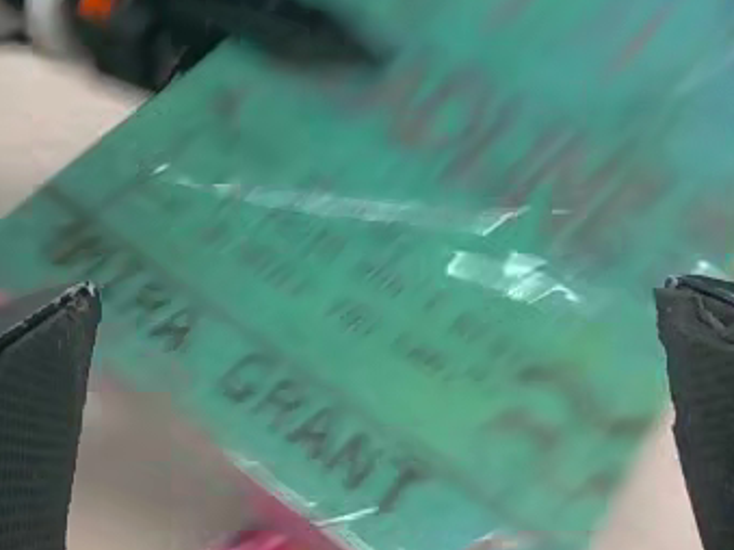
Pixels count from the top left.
point <648, 122> depth (from camera) (centimeters): 26
point <481, 527> depth (from camera) (centimeters): 19
point <613, 63> depth (from camera) (centimeters): 27
point <438, 306> depth (from camera) (centimeters): 22
point <704, 522> depth (from camera) (centimeters): 9
